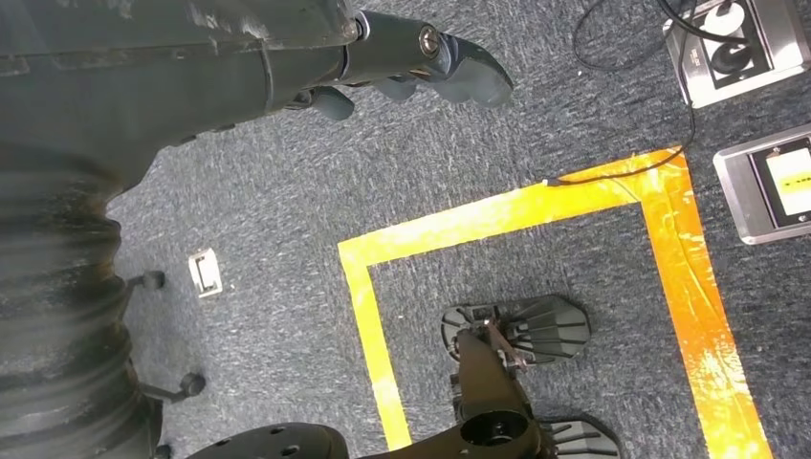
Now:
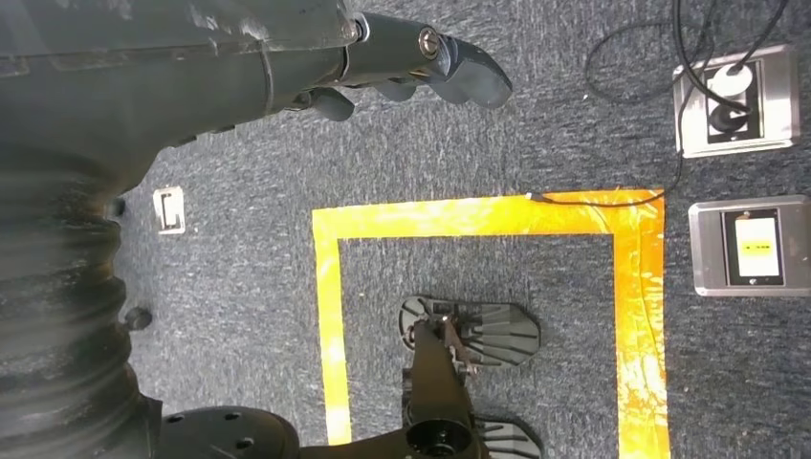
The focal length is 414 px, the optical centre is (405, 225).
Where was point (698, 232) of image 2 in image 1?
[729, 180]
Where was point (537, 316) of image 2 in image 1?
[581, 303]
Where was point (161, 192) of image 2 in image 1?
[195, 257]
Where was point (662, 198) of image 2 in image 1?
[682, 154]
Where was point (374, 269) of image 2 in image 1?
[408, 288]
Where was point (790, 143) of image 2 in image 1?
[803, 68]
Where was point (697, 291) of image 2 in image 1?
[744, 241]
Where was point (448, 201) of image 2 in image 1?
[466, 205]
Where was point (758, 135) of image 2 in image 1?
[768, 68]
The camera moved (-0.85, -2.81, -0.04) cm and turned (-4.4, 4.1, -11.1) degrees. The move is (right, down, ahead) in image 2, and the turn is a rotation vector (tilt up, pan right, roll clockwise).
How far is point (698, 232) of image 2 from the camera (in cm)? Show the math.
Same point in image 1: (729, 180)
Lens distortion: small
Without the rotation = (729, 180) rotated by (4.4, -4.1, 11.1) degrees = (691, 209)
Shift in y = 209 - 232 = -23 px
Pixels from centre = 209 - 225 = -16 px
Depth = (focal length * move down - pixels from centre * move ahead) / shift = (414 * (-2.81) - (-16) * (-0.04)) / (-23) = (-1163.34 - 0.64) / (-23) = -1163.98 / (-23) = 50.6 cm
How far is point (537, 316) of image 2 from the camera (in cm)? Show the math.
Same point in image 1: (581, 303)
Lens distortion: small
Without the rotation = (581, 303) rotated by (4.4, -4.1, 11.1) degrees = (531, 297)
Shift in y = 297 - 316 = -19 px
Pixels from centre = 297 - 225 = 72 px
Depth = (focal length * move down - pixels from centre * move ahead) / shift = (414 * (-2.81) - 72 * (-0.04)) / (-19) = (-1163.34 - (-2.88)) / (-19) = -1160.46 / (-19) = 61.1 cm
